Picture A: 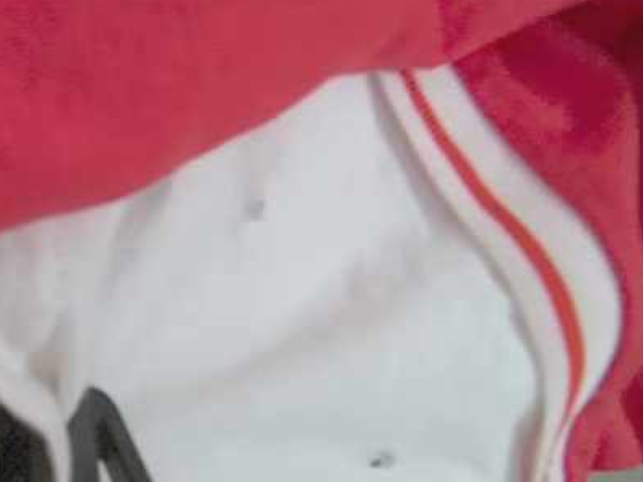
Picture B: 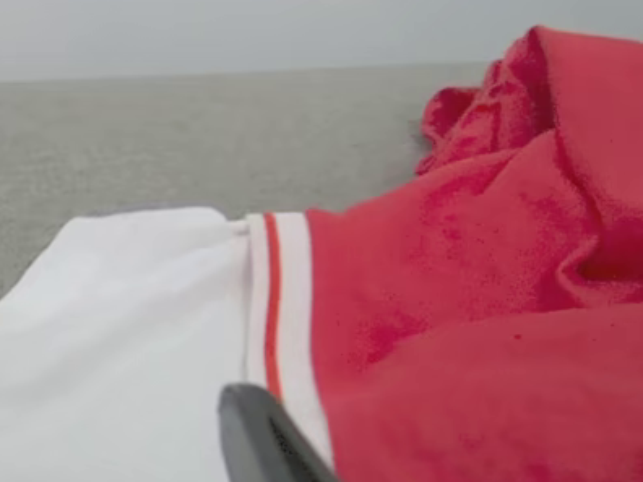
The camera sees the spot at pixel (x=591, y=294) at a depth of 264 millimeters.
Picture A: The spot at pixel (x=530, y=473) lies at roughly 174 millimeters from the camera.
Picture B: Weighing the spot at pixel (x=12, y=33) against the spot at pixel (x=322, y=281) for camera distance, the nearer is the spot at pixel (x=322, y=281).
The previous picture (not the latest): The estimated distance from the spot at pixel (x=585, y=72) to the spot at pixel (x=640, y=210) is 34 millimeters.
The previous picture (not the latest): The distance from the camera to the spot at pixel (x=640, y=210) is 195 millimeters.
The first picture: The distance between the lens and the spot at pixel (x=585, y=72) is 181 millimeters.
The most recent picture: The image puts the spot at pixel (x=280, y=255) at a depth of 244 millimeters.
